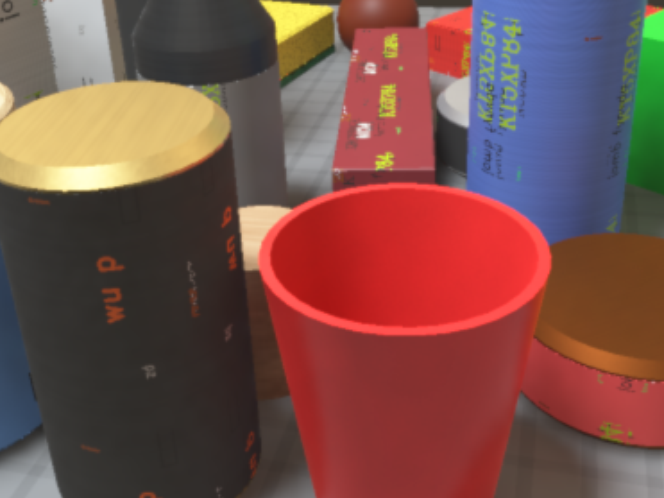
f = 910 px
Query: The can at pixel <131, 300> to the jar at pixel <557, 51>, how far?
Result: A straight line from the can at pixel <131, 300> to the jar at pixel <557, 51> would be 18.9 centimeters long.
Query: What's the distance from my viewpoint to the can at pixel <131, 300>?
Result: The image puts the can at pixel <131, 300> at a depth of 22.7 centimeters.
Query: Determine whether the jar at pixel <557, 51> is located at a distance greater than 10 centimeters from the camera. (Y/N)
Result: Y
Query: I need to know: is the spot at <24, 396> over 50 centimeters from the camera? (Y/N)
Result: N
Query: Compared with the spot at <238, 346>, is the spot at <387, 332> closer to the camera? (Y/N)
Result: Y
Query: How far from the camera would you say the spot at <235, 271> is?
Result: The range from the camera to the spot at <235, 271> is 25.1 centimeters.
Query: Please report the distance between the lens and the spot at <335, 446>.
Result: The spot at <335, 446> lies at roughly 24.3 centimeters from the camera.
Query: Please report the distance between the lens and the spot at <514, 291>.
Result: The spot at <514, 291> lies at roughly 25.7 centimeters from the camera.
